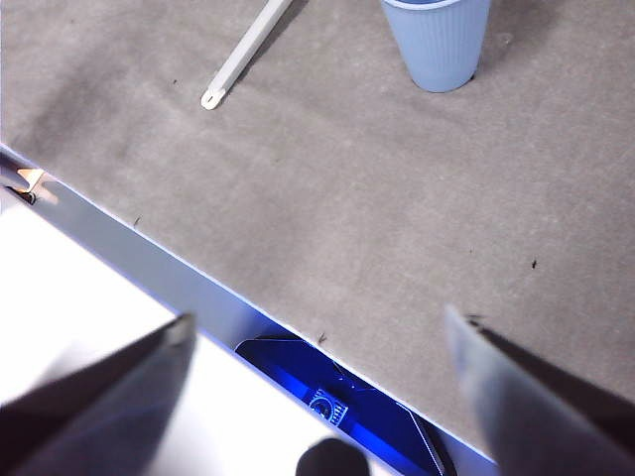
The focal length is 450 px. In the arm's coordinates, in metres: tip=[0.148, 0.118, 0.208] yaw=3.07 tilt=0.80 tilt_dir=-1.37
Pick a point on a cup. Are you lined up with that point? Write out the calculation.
Cup: pixel (441, 39)
Going straight down, the gripper lands at: (398, 379)
Error right in the picture: about 0.050 m
Error up in the picture: about 0.214 m
Picture right, in the arm's axes = (cos(yaw), sin(yaw)) = (cos(3.07), sin(3.07)) = (-0.997, 0.072)
Picture up, in the arm's axes = (-sin(yaw), cos(yaw)) = (-0.072, -0.997)
Move = error right * picture right + error up * picture up = 0.050 * (-0.997, 0.072) + 0.214 * (-0.072, -0.997) = (-0.065, -0.210) m
New position = tip + move = (0.148, 0.118) + (-0.065, -0.210) = (0.083, -0.092) m
Distance to move = sqrt((-0.065)^2 + (-0.210)^2) = 0.220 m
Lined up (within 0.02 m)? 0.220 >= 0.02, so no
